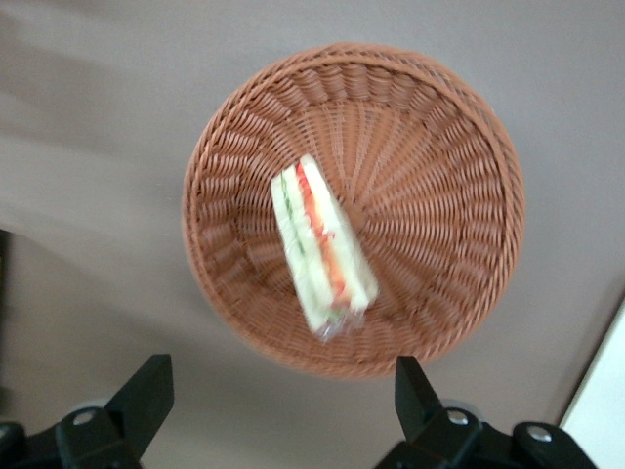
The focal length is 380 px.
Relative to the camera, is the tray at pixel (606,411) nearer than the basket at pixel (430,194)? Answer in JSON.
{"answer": false}

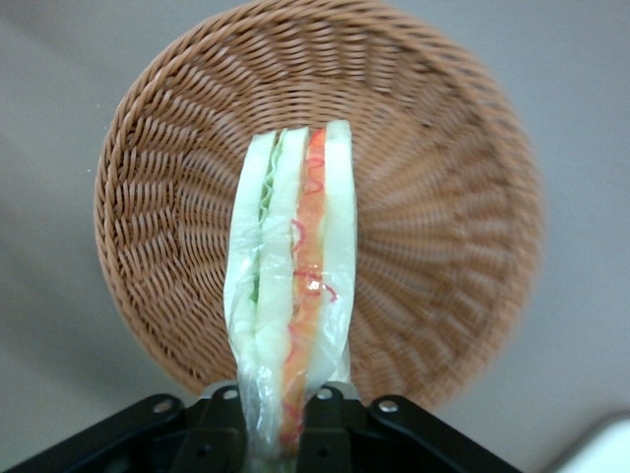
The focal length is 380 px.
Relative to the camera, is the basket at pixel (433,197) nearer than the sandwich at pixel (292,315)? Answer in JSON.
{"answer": false}

